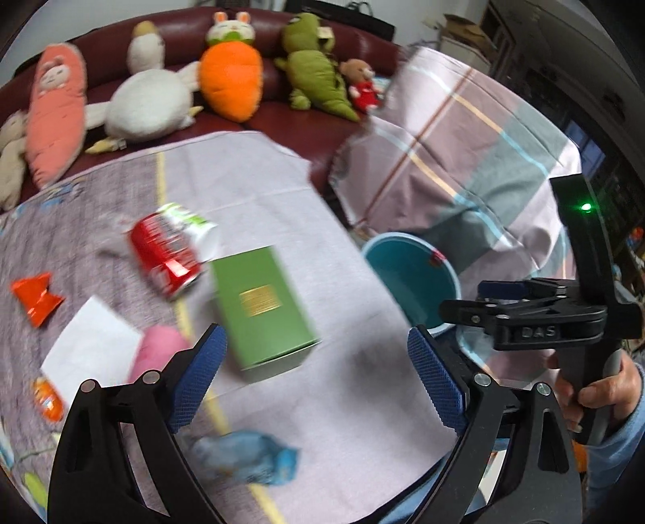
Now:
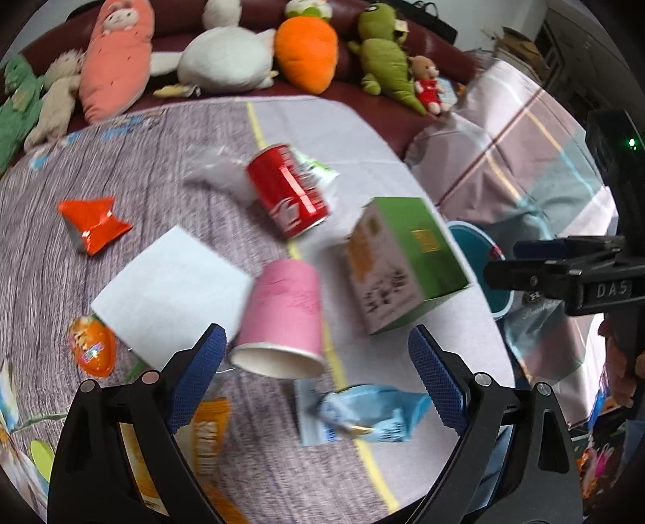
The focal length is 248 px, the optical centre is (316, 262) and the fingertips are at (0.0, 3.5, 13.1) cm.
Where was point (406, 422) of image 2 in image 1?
[275, 468]
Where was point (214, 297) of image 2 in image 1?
[115, 359]
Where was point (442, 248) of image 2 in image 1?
[283, 304]
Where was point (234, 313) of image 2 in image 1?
[130, 372]
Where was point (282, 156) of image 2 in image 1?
[147, 227]
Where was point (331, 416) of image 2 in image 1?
[200, 457]
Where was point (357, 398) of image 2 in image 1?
[235, 443]
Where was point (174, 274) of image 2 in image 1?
[90, 340]
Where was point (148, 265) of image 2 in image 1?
[74, 333]
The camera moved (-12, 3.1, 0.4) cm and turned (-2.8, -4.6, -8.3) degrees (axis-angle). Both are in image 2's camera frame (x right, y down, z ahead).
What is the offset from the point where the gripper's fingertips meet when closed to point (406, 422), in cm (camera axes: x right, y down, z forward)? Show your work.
Same point in image 1: (275, 468)
Lens distortion: too large to triangulate
Depth ≈ 15.9 cm
Right of the camera ≈ 7.3 cm
Down from the camera ≈ 12.9 cm
Offset = (right, down, depth) − fingertips = (7.3, 12.9, 15.9) − (0.0, 3.5, 13.1) = (7.3, 9.4, 2.8) cm
Is that point where the fingertips would close? no
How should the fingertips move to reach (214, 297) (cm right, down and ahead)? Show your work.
Same point in image 1: (115, 359)
Lens distortion: too large to triangulate
Depth ≈ 20.4 cm
Right of the camera ≈ -9.0 cm
Down from the camera ≈ 3.1 cm
Offset = (right, down, depth) − fingertips = (-9.0, 3.1, 20.4) − (0.0, 3.5, 13.1) = (-9.0, -0.4, 7.3) cm
Is that point where the fingertips would close? no
